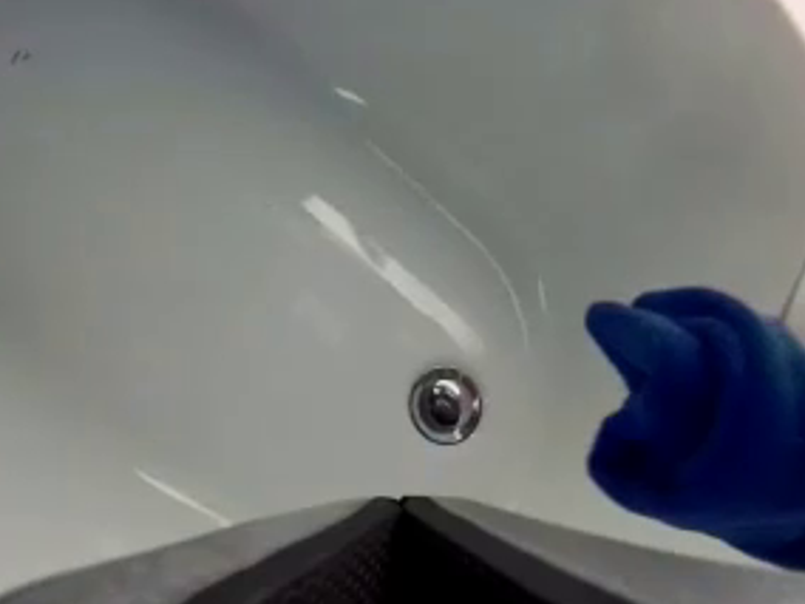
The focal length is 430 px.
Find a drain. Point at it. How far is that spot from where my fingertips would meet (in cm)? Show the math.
Where the fingertips would meet: pixel (430, 496), depth ~ 11.0 cm
Drain: pixel (446, 406), depth ~ 36.5 cm
Ahead = object depth - fingertip depth = 36.5 - 11.0 = 25.5 cm
Right of the fingertips ~ 3.1 cm
Down from the fingertips ~ 4.0 cm
Distance = sqrt(ahead**2 + right**2 + down**2) = sqrt(25.5**2 + 3.1**2 + 4.0**2) = 26.0 cm
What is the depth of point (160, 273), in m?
0.318
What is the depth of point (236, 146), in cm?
36.0
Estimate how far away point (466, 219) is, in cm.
40.2
